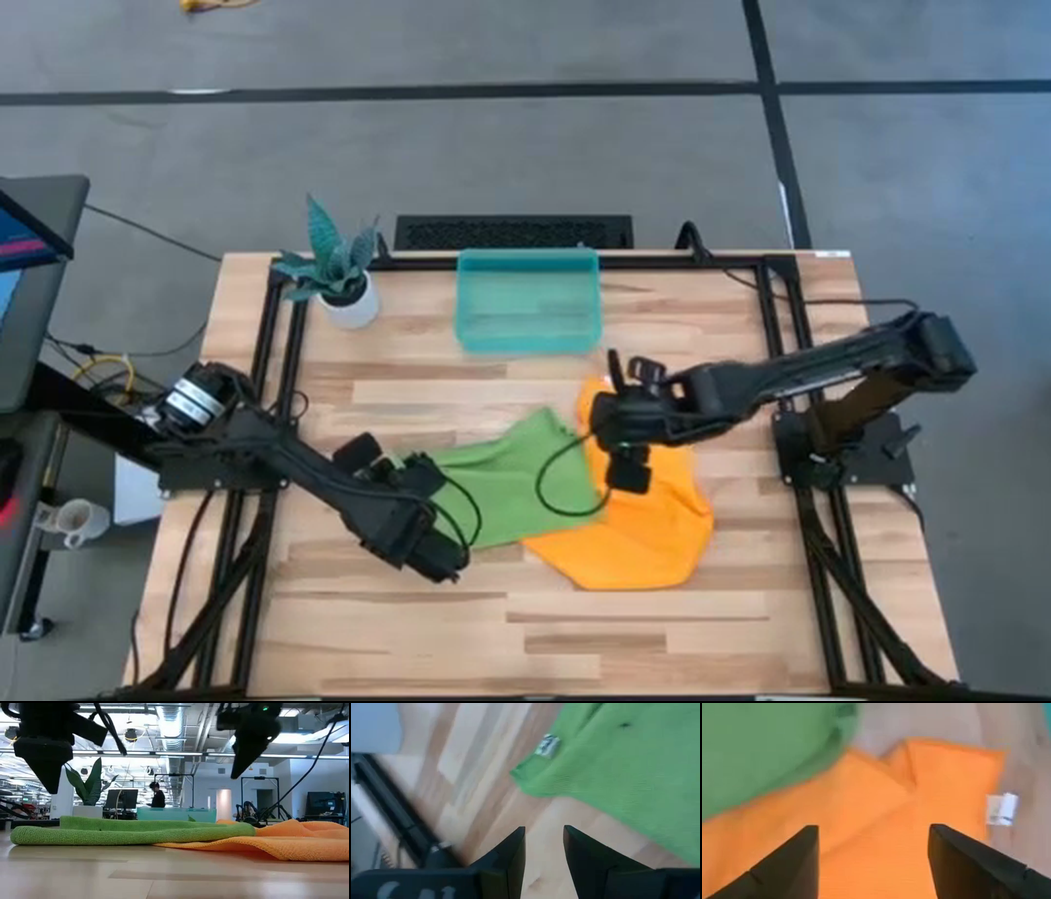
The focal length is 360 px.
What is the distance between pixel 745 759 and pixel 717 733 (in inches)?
0.91

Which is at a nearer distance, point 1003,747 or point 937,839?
point 937,839

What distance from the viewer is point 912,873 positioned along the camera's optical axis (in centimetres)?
24.2

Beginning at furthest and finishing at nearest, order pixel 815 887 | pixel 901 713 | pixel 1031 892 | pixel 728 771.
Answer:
pixel 901 713 > pixel 728 771 > pixel 815 887 > pixel 1031 892

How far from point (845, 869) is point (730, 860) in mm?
71

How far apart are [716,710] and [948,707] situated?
156mm

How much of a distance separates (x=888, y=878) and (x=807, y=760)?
0.303ft

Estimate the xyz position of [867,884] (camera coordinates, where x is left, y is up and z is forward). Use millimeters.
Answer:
(6, -53, 234)

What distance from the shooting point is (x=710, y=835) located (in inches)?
8.03

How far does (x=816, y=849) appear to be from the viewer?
0.091 metres

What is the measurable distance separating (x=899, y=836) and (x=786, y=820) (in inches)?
2.91

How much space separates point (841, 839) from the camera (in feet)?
0.751

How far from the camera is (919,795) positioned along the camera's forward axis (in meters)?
0.242

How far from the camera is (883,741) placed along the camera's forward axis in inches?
9.45

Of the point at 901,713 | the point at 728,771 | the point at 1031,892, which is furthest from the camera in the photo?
the point at 901,713

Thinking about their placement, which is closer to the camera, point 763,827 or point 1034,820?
point 763,827

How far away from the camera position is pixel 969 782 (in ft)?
0.830

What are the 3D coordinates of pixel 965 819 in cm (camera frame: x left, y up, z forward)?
(-5.9, -1.2, 25.2)

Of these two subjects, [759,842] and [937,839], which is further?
[759,842]

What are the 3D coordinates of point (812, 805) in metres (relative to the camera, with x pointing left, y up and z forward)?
(0.040, -0.003, 0.222)

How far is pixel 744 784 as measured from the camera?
0.212 metres

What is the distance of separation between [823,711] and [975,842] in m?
0.162

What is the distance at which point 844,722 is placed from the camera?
9.13 inches
